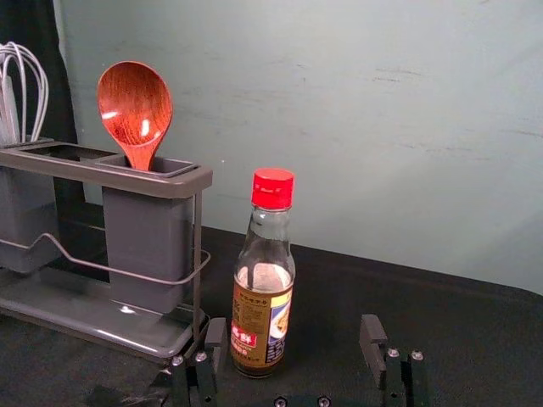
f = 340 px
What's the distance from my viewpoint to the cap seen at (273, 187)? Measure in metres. I'd estimate 0.227 metres.
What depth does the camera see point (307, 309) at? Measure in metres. Maybe 0.380 metres.
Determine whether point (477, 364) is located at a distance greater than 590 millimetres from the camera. no
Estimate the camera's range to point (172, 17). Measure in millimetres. Somewhere near 765 millimetres.
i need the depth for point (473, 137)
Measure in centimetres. The depth is 70.1 centimetres.
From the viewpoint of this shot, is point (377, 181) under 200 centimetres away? yes
